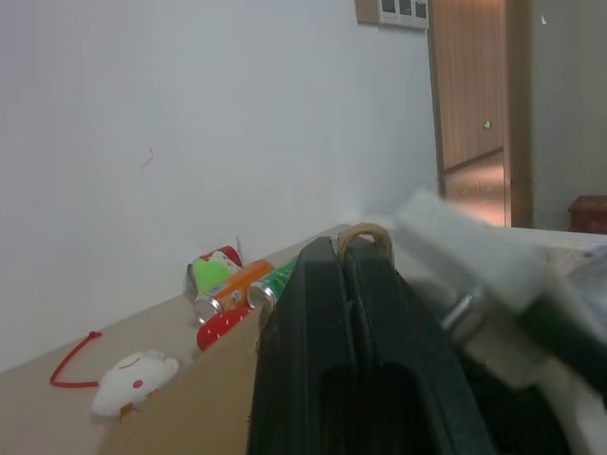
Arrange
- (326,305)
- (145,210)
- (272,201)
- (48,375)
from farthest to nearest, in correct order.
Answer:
(272,201) > (145,210) > (48,375) > (326,305)

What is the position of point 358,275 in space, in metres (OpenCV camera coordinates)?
(0.010, 0.009, 0.071)

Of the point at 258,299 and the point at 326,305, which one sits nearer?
the point at 326,305

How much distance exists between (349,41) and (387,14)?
0.174 meters

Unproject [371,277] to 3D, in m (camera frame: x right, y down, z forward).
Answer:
(0.013, 0.010, 0.071)

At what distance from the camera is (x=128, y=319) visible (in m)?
0.626

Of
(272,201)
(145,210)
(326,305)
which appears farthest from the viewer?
(272,201)

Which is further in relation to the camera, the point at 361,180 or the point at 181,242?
the point at 361,180

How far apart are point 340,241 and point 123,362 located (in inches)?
16.43

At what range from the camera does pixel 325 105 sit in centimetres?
89.7

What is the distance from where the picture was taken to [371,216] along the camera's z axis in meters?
1.004

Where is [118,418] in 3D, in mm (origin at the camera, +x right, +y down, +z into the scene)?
(-193, 201, 386)

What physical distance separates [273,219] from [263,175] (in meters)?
0.098

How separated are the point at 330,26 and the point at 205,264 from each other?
2.099 feet

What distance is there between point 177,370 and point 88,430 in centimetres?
10.0

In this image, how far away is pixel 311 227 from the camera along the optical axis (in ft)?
2.953

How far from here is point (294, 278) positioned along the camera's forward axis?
0.251ft

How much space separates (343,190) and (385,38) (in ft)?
1.462

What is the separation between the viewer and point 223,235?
0.745 meters

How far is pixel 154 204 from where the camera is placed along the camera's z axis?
0.651 m

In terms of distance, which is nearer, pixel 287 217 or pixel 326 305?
pixel 326 305

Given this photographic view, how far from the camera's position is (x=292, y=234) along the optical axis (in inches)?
34.02

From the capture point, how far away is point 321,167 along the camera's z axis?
90.5cm
